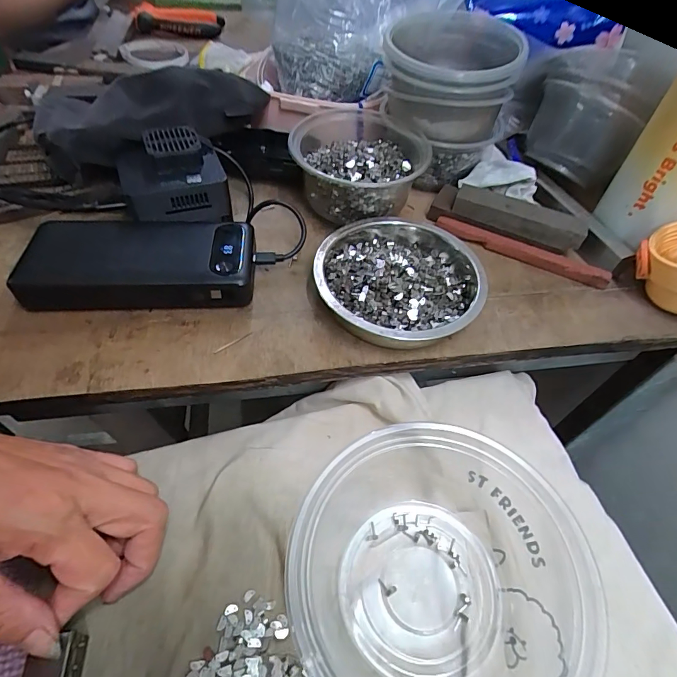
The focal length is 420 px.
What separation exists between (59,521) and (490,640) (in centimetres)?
21.6

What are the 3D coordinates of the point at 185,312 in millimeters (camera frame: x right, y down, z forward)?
(-109, -19, 303)

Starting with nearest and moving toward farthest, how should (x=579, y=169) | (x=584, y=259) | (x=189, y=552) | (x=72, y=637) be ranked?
(x=72, y=637) < (x=189, y=552) < (x=584, y=259) < (x=579, y=169)

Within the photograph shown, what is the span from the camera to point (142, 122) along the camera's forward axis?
346mm

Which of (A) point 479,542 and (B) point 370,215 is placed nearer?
(A) point 479,542

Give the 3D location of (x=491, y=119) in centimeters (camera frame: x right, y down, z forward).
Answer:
(13.0, -18.6, 35.3)

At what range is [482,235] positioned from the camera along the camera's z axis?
36.5 cm

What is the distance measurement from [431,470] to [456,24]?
0.388 metres

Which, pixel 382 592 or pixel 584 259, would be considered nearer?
pixel 382 592

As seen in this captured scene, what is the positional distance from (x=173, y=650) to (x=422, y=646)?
0.402ft

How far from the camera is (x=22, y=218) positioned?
0.350 meters

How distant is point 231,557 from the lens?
0.756ft

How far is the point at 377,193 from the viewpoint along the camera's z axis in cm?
32.6

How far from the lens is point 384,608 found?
224 millimetres

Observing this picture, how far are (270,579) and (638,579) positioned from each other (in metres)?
0.216

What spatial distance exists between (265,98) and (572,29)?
28.3cm

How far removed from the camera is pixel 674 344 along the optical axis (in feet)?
1.055

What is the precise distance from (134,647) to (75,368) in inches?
6.36

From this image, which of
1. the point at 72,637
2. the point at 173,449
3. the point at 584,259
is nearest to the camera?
the point at 72,637

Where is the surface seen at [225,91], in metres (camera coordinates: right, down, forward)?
(-0.105, -0.230, 0.390)

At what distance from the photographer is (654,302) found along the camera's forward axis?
0.326 metres

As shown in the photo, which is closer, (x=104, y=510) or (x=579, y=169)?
(x=104, y=510)

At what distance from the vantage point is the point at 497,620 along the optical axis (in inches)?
8.84
